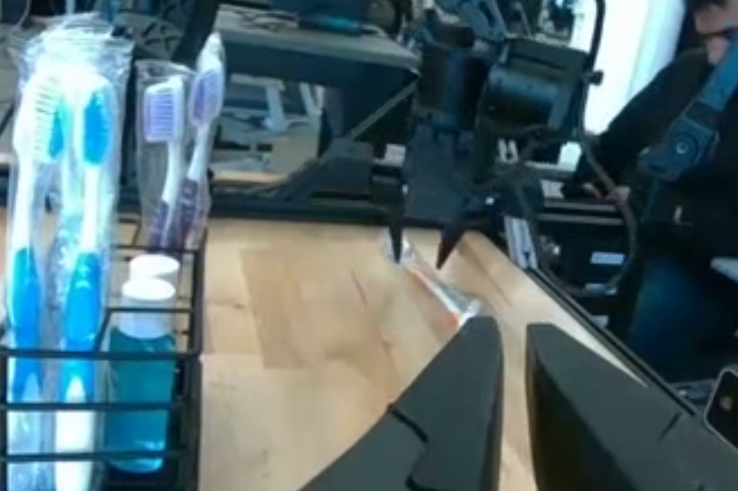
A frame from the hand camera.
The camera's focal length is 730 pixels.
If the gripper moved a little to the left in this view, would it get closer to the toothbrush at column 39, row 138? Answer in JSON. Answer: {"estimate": "yes"}
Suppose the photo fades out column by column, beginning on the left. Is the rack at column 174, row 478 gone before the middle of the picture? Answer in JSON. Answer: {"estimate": "yes"}
